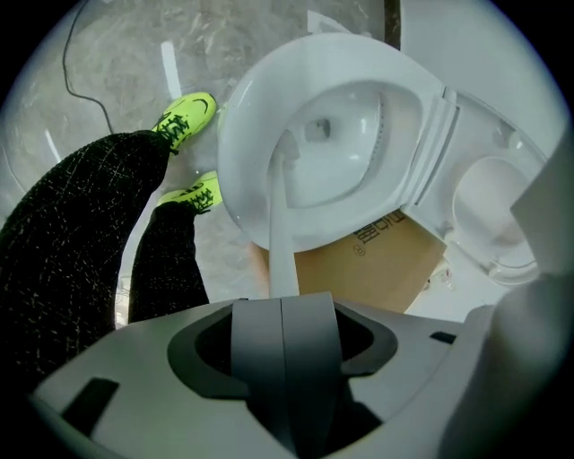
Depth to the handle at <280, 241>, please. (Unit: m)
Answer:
0.123 metres
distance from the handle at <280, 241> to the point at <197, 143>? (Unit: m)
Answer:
0.545 metres
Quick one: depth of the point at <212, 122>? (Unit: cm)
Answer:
36.8 centimetres
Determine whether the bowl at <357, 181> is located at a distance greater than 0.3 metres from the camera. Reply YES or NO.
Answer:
YES
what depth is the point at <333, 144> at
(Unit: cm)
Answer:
41.6 centimetres
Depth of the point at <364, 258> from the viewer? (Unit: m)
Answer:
0.342 metres
